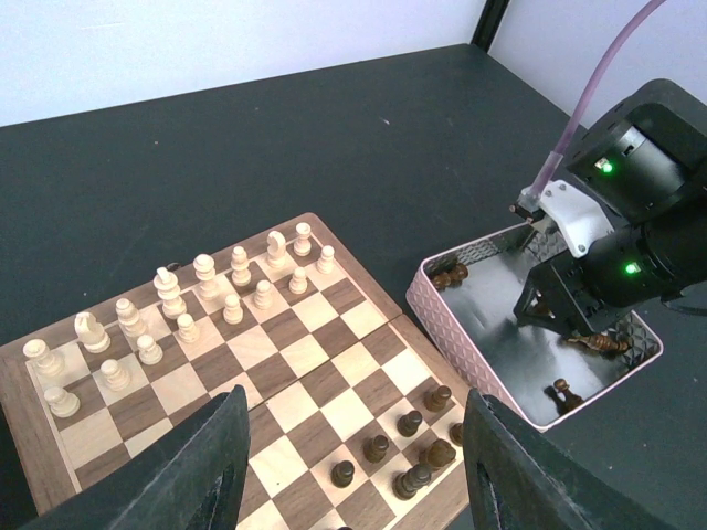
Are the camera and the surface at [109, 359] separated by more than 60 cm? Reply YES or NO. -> NO.
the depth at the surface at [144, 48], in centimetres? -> Roughly 52.0 cm.
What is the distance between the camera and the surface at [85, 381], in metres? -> Roughly 0.308 m.
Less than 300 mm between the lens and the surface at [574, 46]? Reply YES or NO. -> NO.
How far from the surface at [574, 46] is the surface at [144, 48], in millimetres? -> Roughly 649 mm.
